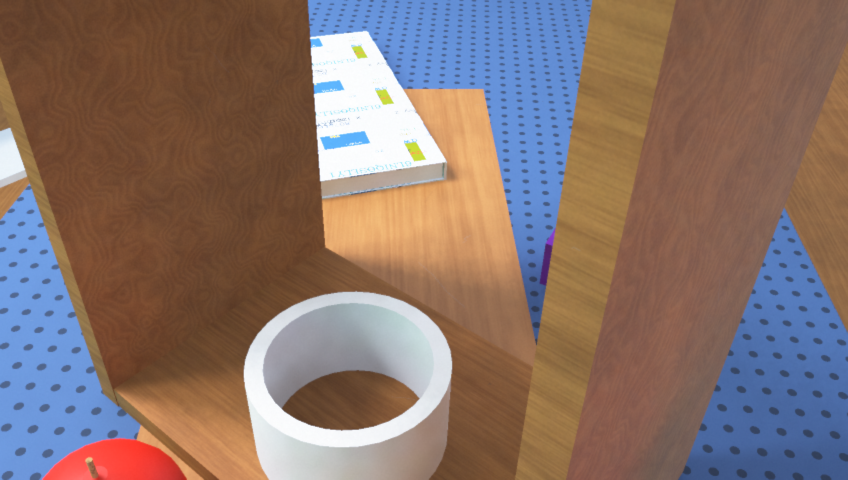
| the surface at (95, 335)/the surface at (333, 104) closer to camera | The surface at (95, 335) |
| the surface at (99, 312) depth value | 37.0 centimeters |
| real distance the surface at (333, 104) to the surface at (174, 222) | 26.6 centimeters |
